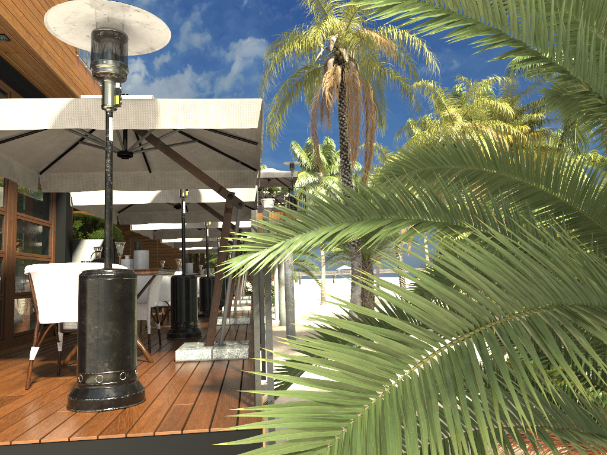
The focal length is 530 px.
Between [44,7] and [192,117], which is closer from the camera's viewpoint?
[192,117]

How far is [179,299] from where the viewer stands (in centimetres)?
603

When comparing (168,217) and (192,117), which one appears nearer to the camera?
(192,117)

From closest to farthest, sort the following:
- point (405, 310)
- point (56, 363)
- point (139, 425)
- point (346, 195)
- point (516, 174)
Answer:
point (405, 310)
point (139, 425)
point (516, 174)
point (56, 363)
point (346, 195)

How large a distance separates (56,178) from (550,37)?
17.0ft

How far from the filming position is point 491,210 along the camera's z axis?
12.9m

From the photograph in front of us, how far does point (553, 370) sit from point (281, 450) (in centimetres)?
706

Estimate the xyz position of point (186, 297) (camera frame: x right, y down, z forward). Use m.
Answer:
(-1.35, 0.92, 6.04)

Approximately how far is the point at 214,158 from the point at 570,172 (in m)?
3.66

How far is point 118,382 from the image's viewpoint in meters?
2.76

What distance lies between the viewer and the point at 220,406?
270cm

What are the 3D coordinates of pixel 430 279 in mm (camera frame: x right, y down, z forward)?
(314, 155, 1300)

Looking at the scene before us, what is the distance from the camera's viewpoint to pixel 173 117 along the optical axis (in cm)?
353

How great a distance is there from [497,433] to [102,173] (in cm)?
509

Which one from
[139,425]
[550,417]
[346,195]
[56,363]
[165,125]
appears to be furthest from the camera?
[346,195]

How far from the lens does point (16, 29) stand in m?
4.83

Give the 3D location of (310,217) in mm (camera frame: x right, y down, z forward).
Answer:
(37, -2, 2611)

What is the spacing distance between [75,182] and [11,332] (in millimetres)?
1751

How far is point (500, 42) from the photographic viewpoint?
6.79ft

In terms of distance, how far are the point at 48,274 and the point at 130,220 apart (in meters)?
5.88

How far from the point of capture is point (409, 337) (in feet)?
3.86

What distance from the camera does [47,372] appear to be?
3.96 meters
